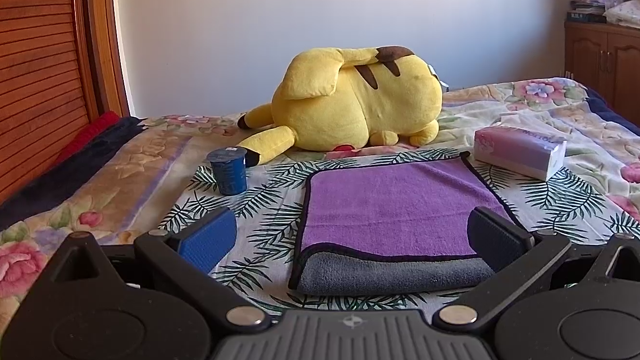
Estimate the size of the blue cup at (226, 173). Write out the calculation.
True size ≈ 7.9 cm
Opposite edges: (225, 147), (227, 195)
Size in pixels = √((227 - 225)² + (195 - 147)²) = 48 px
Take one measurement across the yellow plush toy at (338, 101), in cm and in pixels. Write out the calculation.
True size ≈ 21.3 cm
Opposite edges: (332, 47), (343, 145)
Size in pixels = √((343 - 332)² + (145 - 47)²) = 99 px
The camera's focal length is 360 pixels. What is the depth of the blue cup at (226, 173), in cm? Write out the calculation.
Depth = focal length × true size / size in pixels = 360 × 7.9 / 48 = 59.2 cm
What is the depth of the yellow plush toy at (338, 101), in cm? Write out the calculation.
Depth = focal length × true size / size in pixels = 360 × 21.3 / 99 = 77.5 cm
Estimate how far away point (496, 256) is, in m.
0.107
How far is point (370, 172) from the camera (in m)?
0.612
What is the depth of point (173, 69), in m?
1.715
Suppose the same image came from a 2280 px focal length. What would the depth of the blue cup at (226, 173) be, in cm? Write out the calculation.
Depth = focal length × true size / size in pixels = 2280 × 7.9 / 48 = 375.2 cm
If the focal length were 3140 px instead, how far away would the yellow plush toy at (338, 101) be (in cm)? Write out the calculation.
Depth = focal length × true size / size in pixels = 3140 × 21.3 / 99 = 675.6 cm
